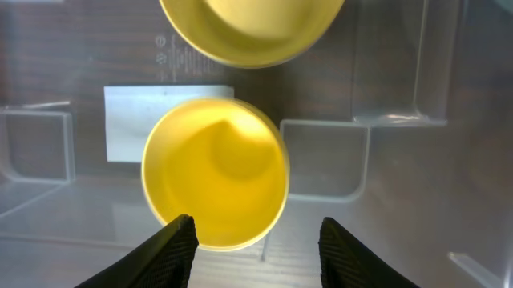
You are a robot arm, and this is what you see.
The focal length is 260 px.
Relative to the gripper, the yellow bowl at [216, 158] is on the left.
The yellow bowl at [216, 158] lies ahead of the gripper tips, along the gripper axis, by 12.3 centimetres.
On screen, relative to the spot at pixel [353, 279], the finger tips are higher.
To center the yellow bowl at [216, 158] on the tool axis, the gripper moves 3.2 centimetres to the left and 3.3 centimetres down.
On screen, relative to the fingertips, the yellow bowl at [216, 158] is higher.
